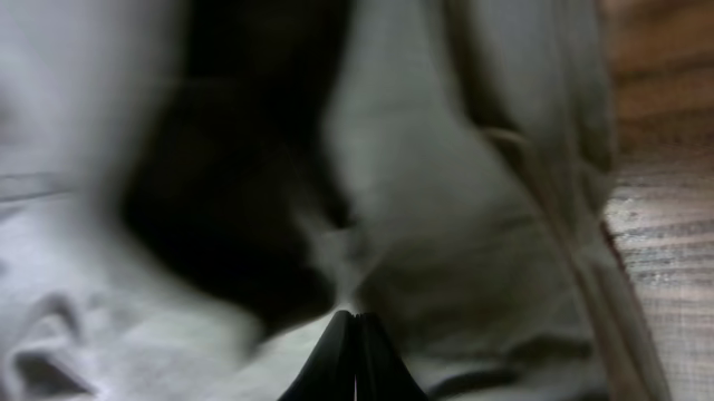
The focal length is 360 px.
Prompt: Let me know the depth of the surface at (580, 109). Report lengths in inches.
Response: About 2.5 inches.

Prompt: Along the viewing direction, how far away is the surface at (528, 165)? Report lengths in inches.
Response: 2.8 inches from the camera.

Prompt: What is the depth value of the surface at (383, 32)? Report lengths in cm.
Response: The camera is 7.2 centimeters from the surface at (383, 32).

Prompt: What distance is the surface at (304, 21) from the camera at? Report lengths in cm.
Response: 7.8 centimeters or so.

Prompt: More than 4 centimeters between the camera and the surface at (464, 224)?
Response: Yes

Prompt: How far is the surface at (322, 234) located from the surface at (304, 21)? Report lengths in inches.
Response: Approximately 2.2 inches.

